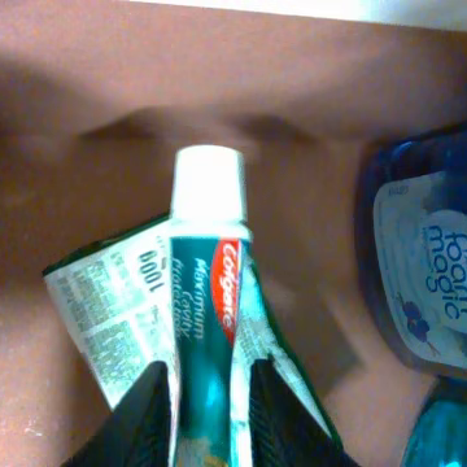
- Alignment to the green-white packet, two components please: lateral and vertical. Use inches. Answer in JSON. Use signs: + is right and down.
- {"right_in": -1.1, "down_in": -0.5}
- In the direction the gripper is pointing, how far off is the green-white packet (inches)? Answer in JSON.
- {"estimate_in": 0.9}
